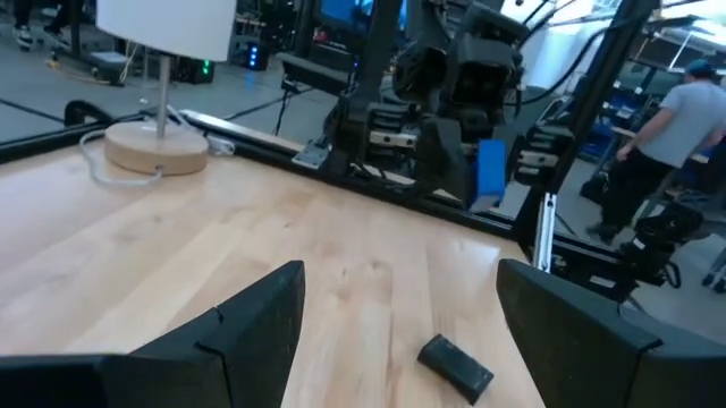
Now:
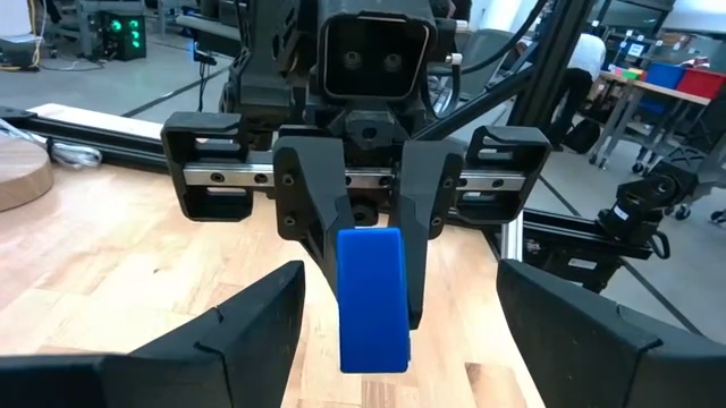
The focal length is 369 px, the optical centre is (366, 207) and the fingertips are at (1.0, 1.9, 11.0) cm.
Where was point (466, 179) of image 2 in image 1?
[523, 155]
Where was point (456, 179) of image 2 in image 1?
[518, 153]
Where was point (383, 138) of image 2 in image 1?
[480, 125]
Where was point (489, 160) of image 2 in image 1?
[536, 147]
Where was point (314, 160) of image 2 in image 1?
[446, 129]
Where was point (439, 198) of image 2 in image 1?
[510, 160]
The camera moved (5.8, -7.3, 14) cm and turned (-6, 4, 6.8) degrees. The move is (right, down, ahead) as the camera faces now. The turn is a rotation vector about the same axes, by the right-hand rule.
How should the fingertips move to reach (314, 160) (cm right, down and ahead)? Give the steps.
Match in image 1: (446, 129)
Lens distortion: small
Corrected for the turn = (446, 129) rotated by (6, -4, -6.8) degrees = (409, 81)
Parallax in x = 409 - 314 = 95 px
Pixels from centre = 409 - 366 = 43 px
Depth = (focal length * move right - pixels from centre * move ahead) / parallax = (369 * 5.8 - 43 * 14) / 95 = (2140.2 - 602) / 95 = 1538.2 / 95 = 16.2 cm
Right of the camera = (x - centre x) * depth / focal length = (314 - 366) * 16.2 / 369 = -2.3 cm
Down from the camera = (y - centre y) * depth / focal length = (160 - 207) * 16.2 / 369 = -2.1 cm
Offset = (right, down, depth) - fingertips = (-2.3, -2.1, 16.2) - (1.0, 1.9, 11.0) = (-3.3, -4.0, 5.2) cm
Would closing now pinch that exact spot? no
